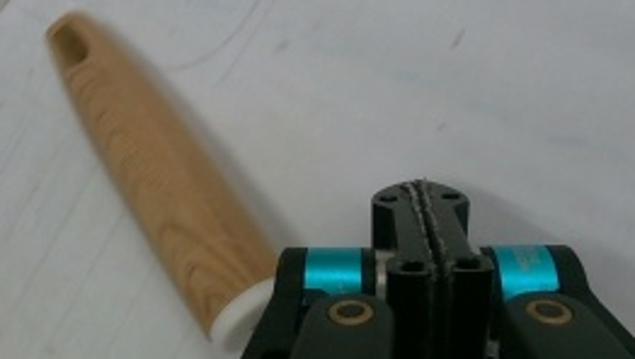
Where along the depth axis is the handle seen at <156, 178>, counting from the camera? (Unit: centimetres) No need to be exact. Answer: 14 centimeters
How much greater is the camera distance to pixel <27, 78> than to pixel <536, 316>? (Unit: centimetres) No need to be exact. Answer: 12 centimeters
I'm trying to figure out if pixel <585, 69> or pixel <284, 6> is closer to the camera. Which? Answer: pixel <585, 69>
How far does pixel <437, 88> lie from the point of view of this shot? (Unit: centimetres) No need to be exact. Answer: 11 centimeters
